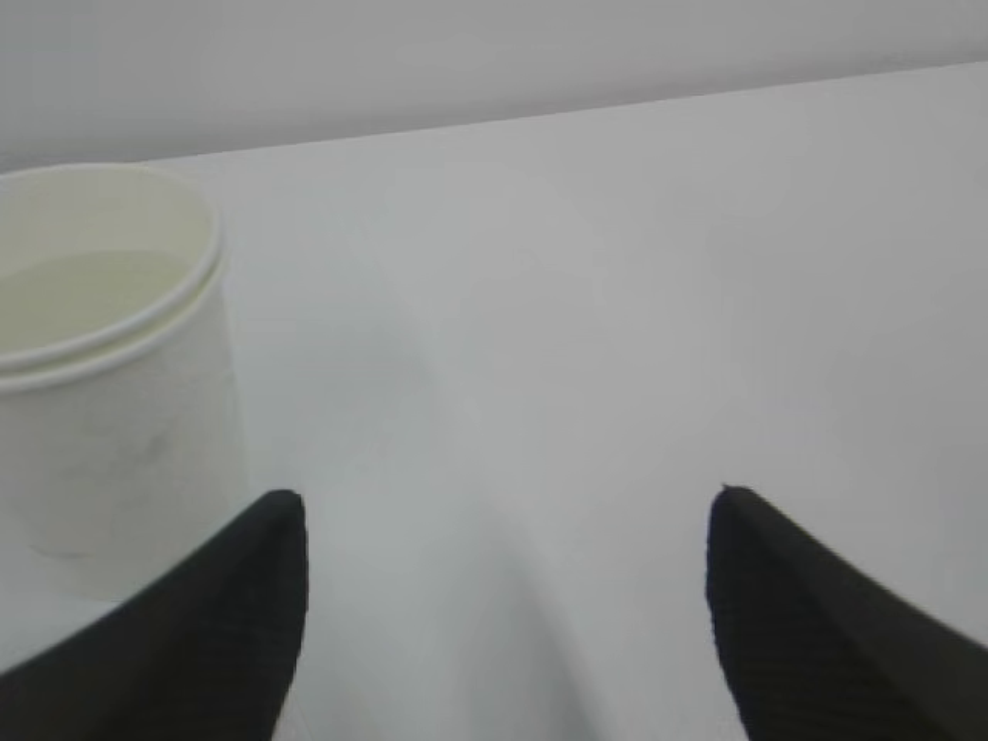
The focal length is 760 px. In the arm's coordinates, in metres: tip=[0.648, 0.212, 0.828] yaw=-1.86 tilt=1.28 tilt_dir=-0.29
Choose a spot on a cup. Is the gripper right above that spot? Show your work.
Cup: pixel (108, 372)
Spot straight below the gripper: below the picture
Gap right in the picture ≈ -0.074 m
Gap up in the picture ≈ 0.032 m
Picture right, in the arm's axes = (cos(yaw), sin(yaw)) = (cos(-1.86), sin(-1.86)) = (-0.285, -0.958)
Picture up, in the arm's axes = (-sin(yaw), cos(yaw)) = (0.958, -0.285)
Move = gap right * picture right + gap up * picture up = -0.074 * (-0.285, -0.958) + 0.032 * (0.958, -0.285) = (0.052, 0.062) m
New position = tip + move = (0.648, 0.212) + (0.052, 0.062) = (0.700, 0.274) m
Distance to move = sqrt(0.052^2 + 0.062^2) = 0.081 m
Lined up (within 0.02 m)? 0.081 >= 0.02, so no
